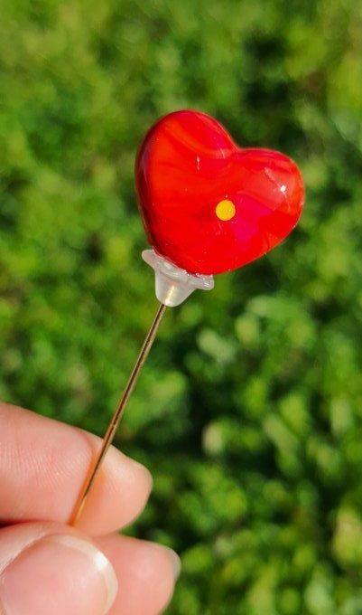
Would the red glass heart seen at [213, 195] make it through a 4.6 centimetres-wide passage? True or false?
true

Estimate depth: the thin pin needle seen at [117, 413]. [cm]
13.8

